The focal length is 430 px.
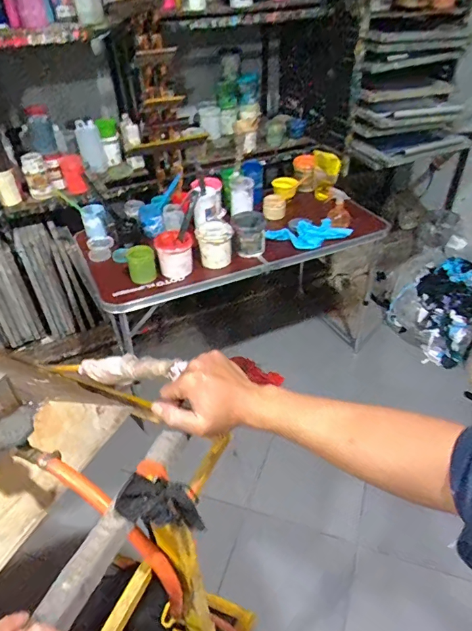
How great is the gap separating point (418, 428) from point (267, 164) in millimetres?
2047

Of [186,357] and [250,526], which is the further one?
[186,357]

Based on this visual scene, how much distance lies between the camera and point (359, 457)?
0.444m

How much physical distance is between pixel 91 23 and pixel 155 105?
13.08 inches

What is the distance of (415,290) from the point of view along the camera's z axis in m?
2.192

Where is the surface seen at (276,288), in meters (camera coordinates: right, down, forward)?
(0.208, -0.132, 2.222)

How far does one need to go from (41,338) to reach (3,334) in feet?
0.553

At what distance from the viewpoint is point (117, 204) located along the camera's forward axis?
1.789m

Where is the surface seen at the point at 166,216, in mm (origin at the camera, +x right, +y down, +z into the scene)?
(-269, -378, 1735)

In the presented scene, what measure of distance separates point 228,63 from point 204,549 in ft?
6.946

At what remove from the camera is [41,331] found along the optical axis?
211.0 centimetres

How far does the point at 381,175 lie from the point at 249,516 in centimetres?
182.9

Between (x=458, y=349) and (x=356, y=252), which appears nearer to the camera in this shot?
(x=458, y=349)

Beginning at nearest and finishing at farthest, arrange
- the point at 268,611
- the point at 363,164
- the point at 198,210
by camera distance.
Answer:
the point at 268,611
the point at 198,210
the point at 363,164

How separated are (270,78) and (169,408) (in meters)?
2.418

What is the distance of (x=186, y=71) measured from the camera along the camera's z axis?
6.800 feet

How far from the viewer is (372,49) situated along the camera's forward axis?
183.0cm

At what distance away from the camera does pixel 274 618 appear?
1404 millimetres

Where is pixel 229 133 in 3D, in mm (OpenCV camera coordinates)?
(-32, -972, 2430)

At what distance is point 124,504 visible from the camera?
0.393 meters

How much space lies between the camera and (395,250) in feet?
7.940

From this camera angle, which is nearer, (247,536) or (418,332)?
(247,536)

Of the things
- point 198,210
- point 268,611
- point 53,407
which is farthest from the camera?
point 198,210
